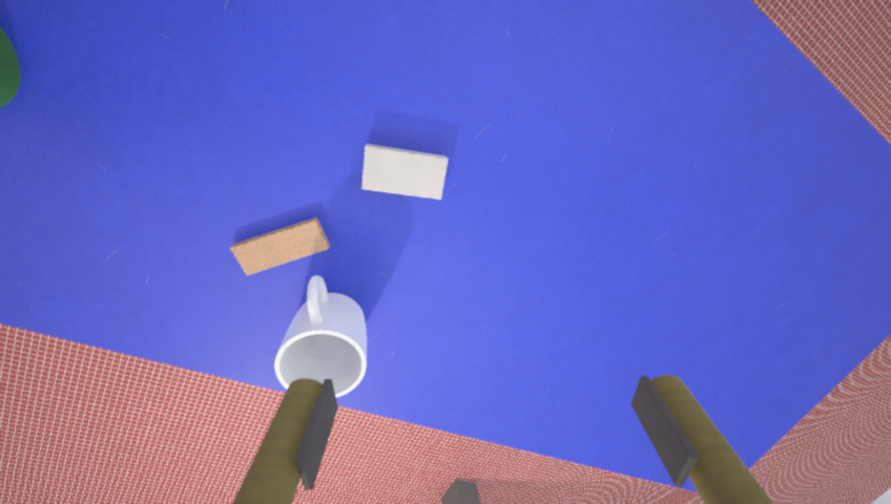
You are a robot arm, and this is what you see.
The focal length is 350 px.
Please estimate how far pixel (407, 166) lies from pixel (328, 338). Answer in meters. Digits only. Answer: 0.230
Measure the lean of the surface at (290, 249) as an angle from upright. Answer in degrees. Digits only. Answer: 90
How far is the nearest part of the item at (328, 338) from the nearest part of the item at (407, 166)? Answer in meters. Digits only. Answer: 0.099
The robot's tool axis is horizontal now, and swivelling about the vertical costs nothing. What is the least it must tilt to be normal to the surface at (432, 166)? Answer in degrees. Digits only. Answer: 90
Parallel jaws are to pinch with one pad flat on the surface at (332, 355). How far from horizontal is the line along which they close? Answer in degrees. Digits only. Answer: 6
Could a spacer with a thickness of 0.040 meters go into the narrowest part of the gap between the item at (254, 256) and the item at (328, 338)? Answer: no
